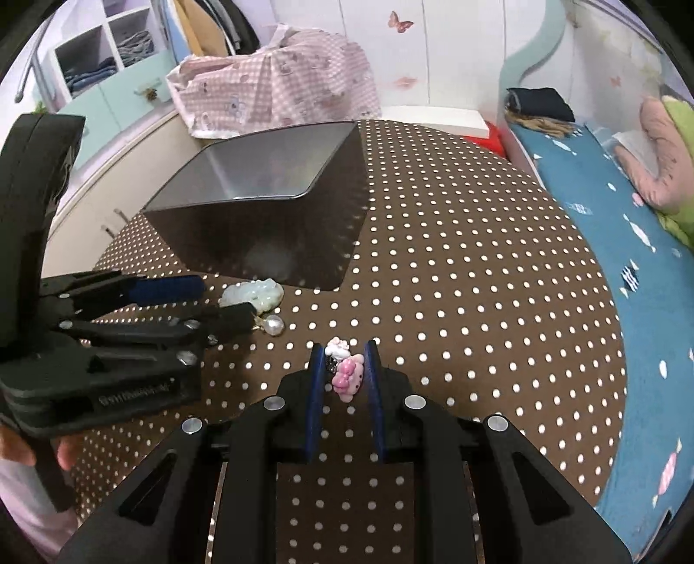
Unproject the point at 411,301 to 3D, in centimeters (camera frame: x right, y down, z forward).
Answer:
(3.9, 0.7, 14.9)

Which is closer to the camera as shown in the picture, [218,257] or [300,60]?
[218,257]

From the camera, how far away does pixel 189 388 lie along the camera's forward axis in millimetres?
83

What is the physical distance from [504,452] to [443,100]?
1.565 m

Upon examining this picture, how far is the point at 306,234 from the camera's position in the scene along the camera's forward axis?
0.417 feet

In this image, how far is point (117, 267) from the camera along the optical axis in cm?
24.5

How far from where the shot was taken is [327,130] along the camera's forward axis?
0.164 m

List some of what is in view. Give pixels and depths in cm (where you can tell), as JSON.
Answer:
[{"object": "pendant", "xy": [256, 295], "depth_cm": 16.2}, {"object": "pink cartoon charm", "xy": [346, 376], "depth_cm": 11.8}, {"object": "round table", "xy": [477, 304], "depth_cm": 13.9}, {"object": "bed", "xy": [629, 208]}, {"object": "box", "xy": [269, 217], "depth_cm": 12.3}]

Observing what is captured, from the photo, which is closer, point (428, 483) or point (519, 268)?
point (428, 483)

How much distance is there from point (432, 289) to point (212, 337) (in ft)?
0.399

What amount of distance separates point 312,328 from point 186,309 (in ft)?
0.345

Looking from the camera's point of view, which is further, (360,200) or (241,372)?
(360,200)

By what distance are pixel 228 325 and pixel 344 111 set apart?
111.7cm

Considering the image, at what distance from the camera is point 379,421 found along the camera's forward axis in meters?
0.075

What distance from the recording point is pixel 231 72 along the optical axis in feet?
1.920

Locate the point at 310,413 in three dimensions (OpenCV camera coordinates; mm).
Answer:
(-10, 39, 77)

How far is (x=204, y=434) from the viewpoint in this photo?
0.208 feet

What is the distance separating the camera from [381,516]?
8.7cm
